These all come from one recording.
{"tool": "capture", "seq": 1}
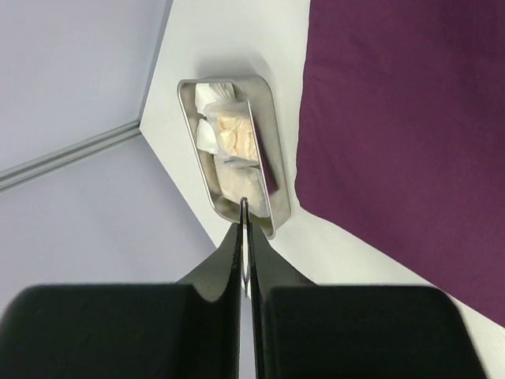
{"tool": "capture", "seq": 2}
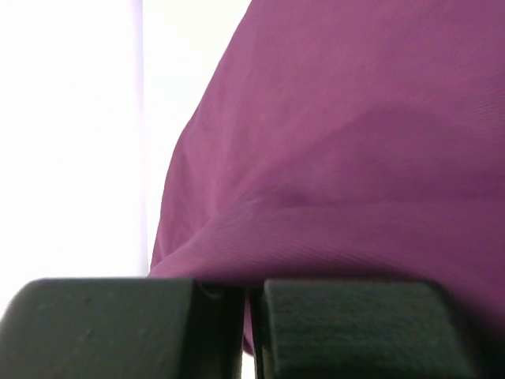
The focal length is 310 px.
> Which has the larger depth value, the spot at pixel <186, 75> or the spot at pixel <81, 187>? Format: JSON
{"estimate": "spot at pixel <81, 187>"}
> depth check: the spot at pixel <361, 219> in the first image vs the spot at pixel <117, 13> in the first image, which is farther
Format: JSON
{"estimate": "spot at pixel <117, 13> in the first image"}
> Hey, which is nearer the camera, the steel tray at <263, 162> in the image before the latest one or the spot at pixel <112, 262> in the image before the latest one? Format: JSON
{"estimate": "steel tray at <263, 162> in the image before the latest one"}
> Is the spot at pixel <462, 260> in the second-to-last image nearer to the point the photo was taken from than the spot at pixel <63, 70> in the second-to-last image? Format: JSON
{"estimate": true}
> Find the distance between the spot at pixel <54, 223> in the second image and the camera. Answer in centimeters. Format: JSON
{"estimate_cm": 61.7}
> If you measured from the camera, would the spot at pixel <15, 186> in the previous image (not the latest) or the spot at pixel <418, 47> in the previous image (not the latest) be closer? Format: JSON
{"estimate": "spot at pixel <418, 47> in the previous image (not the latest)"}
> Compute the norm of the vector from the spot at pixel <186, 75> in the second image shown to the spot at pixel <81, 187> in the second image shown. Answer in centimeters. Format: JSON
{"estimate_cm": 36.9}
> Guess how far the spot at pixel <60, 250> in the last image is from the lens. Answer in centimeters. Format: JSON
{"estimate_cm": 62.6}
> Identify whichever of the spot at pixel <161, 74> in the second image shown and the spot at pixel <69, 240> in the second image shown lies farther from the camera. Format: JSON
{"estimate": "spot at pixel <69, 240> in the second image shown"}
